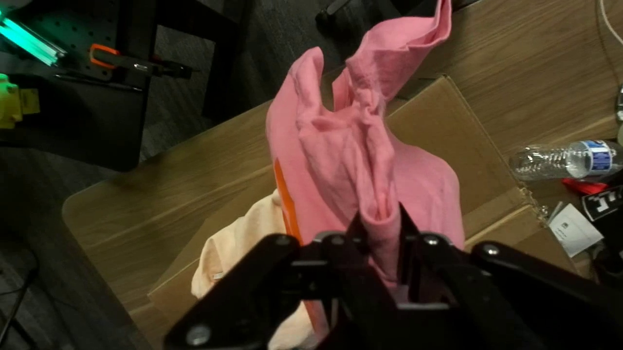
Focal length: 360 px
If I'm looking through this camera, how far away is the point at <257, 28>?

51 inches.

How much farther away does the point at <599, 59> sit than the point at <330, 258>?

20 inches.

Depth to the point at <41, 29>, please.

21 inches.

